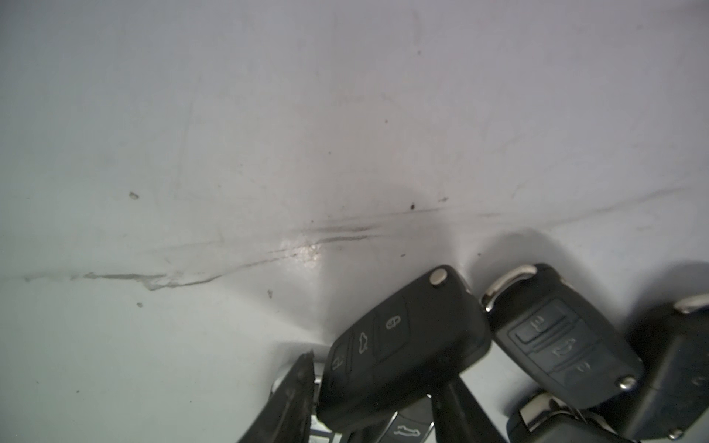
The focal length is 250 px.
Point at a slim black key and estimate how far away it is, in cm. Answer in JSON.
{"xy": [559, 339], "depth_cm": 8.8}
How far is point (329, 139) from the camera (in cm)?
7.7
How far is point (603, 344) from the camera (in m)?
0.089
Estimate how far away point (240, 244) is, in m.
0.092
